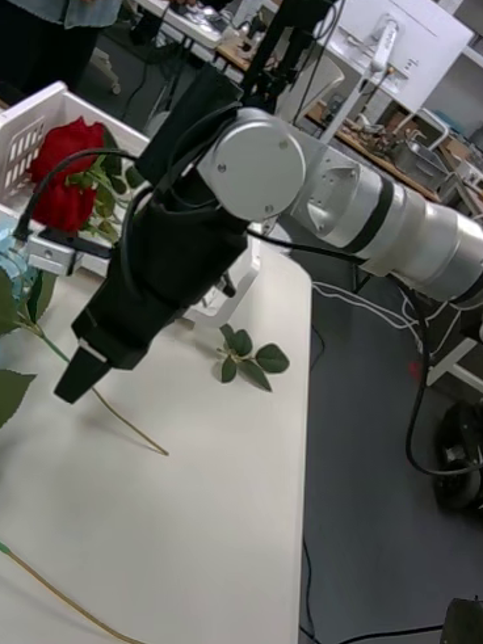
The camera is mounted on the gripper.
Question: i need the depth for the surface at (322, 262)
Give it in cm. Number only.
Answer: 332.8

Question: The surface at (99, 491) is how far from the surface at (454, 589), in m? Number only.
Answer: 1.756

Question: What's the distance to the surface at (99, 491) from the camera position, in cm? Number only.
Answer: 45.5

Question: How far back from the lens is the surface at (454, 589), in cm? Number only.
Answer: 176.1

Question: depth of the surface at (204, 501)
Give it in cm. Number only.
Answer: 51.1

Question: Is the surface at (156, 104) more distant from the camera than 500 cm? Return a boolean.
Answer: false

